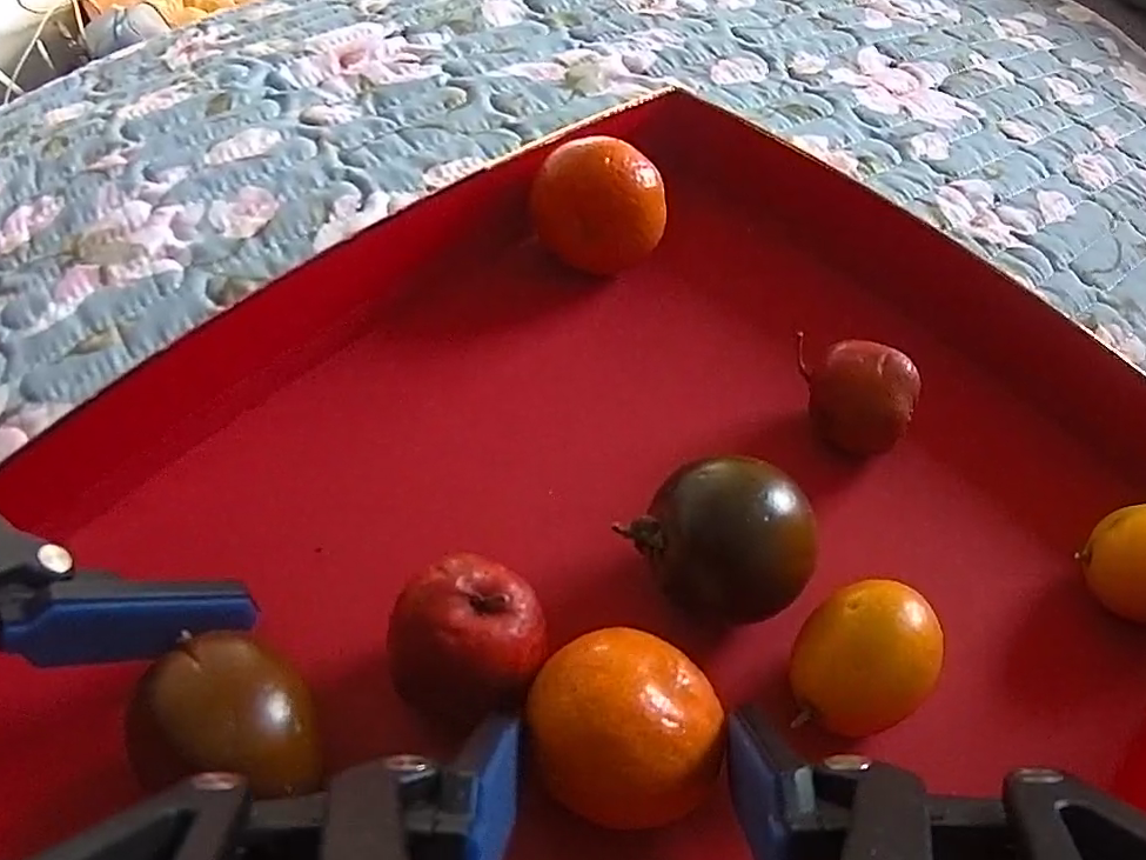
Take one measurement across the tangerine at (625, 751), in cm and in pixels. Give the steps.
True size ≈ 3.5 cm
Edges: (625, 627), (625, 831)
Size in the image = 831 − 627 = 204 px
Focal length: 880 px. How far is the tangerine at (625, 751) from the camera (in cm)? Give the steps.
Distance = focal length × true size ÷ size in the image = 880 × 3.5 ÷ 204 = 15.1 cm
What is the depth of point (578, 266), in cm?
25.8
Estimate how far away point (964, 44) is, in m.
0.411
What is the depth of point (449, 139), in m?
0.305
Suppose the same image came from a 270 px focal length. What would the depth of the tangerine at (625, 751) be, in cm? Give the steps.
Distance = focal length × true size ÷ size in the image = 270 × 3.5 ÷ 204 = 4.6 cm
